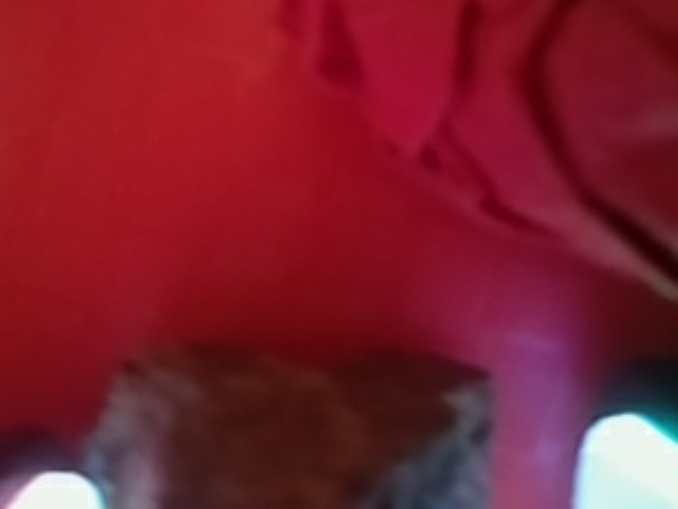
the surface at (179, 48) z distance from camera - 6 cm
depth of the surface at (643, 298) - 6 cm
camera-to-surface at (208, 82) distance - 6 cm
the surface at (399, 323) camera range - 6 cm
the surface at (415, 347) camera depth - 6 cm
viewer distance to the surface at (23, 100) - 6 cm
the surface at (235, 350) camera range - 6 cm
